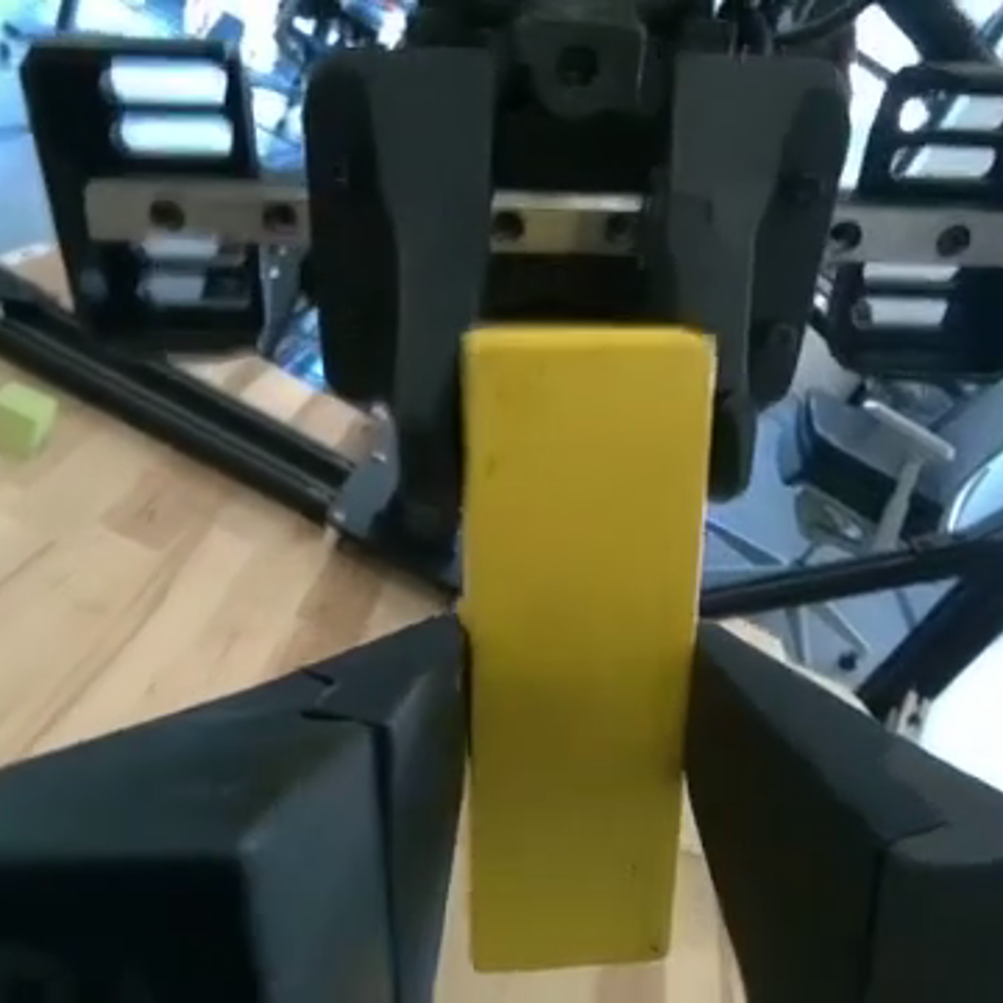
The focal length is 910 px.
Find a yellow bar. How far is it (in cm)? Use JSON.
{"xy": [580, 628], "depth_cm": 9.9}
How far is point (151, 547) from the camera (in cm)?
54.6
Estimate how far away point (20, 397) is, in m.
0.55
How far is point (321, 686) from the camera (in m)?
0.07
